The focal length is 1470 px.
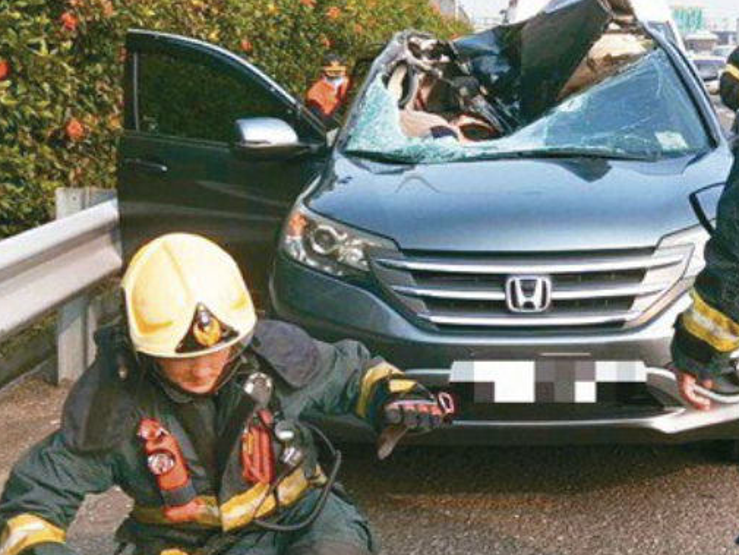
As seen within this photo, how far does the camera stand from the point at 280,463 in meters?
3.26

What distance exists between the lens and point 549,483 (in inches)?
206

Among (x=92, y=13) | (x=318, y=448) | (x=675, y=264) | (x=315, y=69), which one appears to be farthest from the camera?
(x=315, y=69)

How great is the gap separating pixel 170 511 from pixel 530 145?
9.79ft

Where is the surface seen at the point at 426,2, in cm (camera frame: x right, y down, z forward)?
(138, -668, 3547)

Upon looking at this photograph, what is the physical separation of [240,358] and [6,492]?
0.55 metres

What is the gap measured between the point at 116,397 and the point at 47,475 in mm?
208

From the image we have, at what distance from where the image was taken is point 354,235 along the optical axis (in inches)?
197

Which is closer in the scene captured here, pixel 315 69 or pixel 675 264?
pixel 675 264

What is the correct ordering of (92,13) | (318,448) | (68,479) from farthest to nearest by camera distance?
(92,13) → (318,448) → (68,479)

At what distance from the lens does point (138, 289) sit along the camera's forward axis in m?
3.02

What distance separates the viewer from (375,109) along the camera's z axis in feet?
20.9

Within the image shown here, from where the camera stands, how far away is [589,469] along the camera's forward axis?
538 centimetres

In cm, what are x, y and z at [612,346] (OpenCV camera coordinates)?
(77, 22, 463)

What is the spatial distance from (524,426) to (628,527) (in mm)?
510

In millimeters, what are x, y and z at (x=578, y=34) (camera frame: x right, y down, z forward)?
(980, -1141, 6802)

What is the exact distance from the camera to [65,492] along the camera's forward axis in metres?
3.11

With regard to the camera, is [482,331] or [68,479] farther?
[482,331]

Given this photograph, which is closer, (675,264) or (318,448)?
(318,448)

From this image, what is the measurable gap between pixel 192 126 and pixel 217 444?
4.24 metres

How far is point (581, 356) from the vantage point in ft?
15.1

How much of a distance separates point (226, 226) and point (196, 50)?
2.72ft

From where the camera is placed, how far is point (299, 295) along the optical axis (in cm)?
502
